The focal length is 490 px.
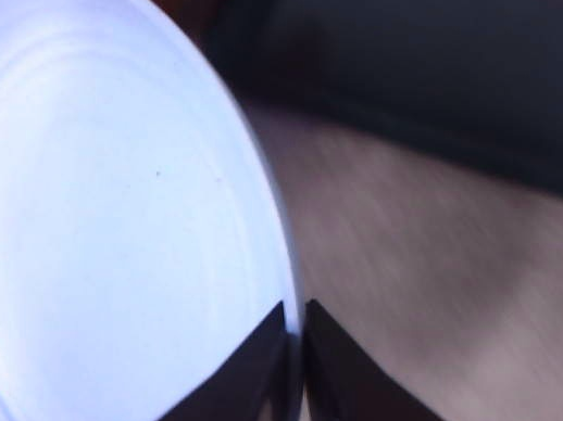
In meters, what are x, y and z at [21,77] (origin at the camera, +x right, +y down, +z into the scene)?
(-0.088, -0.045, 0.167)

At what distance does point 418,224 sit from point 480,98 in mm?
68

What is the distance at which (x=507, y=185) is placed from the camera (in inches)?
8.95

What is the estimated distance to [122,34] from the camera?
13.9cm

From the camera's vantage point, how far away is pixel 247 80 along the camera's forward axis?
11.16 inches

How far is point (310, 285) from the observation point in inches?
10.15

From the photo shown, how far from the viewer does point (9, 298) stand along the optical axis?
191 millimetres

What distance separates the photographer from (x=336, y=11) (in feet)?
0.89

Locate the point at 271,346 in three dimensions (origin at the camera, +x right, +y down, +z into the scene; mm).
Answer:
(-2, 26, 95)

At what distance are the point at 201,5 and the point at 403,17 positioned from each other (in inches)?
5.14

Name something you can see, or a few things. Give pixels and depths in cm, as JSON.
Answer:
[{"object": "plate", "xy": [102, 222], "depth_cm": 16.1}]

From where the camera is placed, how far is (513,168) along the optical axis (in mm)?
223

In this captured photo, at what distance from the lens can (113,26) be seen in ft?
0.46

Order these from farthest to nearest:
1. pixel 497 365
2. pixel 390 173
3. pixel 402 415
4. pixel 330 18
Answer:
1. pixel 330 18
2. pixel 390 173
3. pixel 497 365
4. pixel 402 415

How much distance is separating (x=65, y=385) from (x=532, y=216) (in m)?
0.20

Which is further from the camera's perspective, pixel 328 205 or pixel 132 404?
pixel 328 205

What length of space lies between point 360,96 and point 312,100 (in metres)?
0.03
